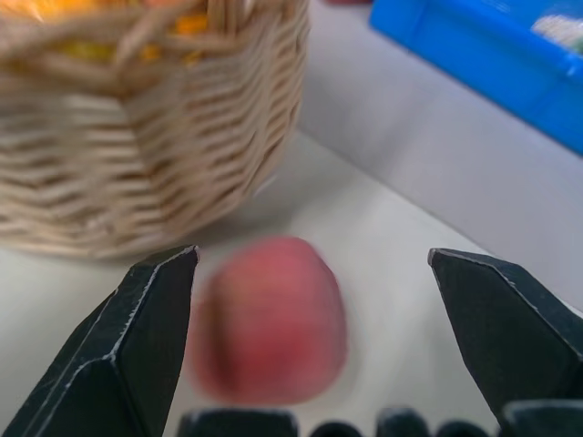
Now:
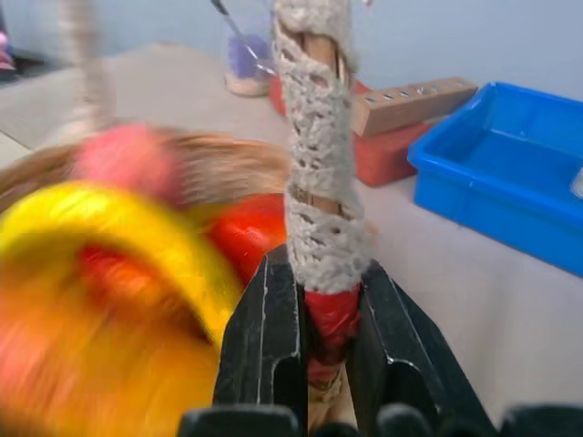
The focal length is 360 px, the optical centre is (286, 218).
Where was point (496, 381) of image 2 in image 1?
[412, 168]
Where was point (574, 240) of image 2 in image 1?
[511, 68]
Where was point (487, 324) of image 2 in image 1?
[415, 129]
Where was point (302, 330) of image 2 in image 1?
on the gripper
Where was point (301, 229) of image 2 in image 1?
moved
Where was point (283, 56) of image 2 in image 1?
moved
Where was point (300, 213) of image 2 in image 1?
moved
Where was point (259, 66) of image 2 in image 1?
out of view
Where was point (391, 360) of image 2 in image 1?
on the gripper
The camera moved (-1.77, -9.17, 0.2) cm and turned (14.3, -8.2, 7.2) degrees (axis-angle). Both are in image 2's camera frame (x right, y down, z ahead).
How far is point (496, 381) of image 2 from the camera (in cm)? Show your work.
Same point in image 1: (412, 168)
Lens distortion: small
With the camera's turn undone = (412, 168) rotated by (-14.3, 8.2, -7.2) degrees = (470, 238)
Parallax in y = 238 - 381 = -143 px
Pixels from centre = 238 - 218 = 20 px
Depth = (focal length * move down - pixels from centre * move ahead) / parallax = (360 * (-9.17) - 20 * 0.2) / (-143) = (-3301.2 - 4) / (-143) = -3305.2 / (-143) = 23.1 cm
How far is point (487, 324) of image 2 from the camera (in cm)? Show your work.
Same point in image 1: (415, 129)
Lens distortion: small
With the camera's turn undone = (415, 129) rotated by (-14.3, 8.2, -7.2) degrees = (464, 199)
Parallax in y = 199 - 324 = -125 px
Pixels from centre = 199 - 218 = -19 px
Depth = (focal length * move down - pixels from centre * move ahead) / parallax = (360 * (-9.17) - (-19) * 0.2) / (-125) = (-3301.2 - (-3.8)) / (-125) = -3297.4 / (-125) = 26.4 cm
